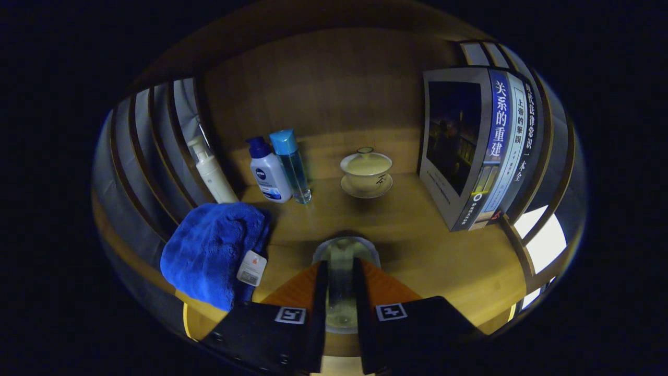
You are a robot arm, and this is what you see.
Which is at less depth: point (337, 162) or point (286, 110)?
Point (286, 110)
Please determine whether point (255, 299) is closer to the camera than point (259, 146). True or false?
True
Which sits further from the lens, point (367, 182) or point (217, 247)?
Point (367, 182)
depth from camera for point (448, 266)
Roughly 161 millimeters
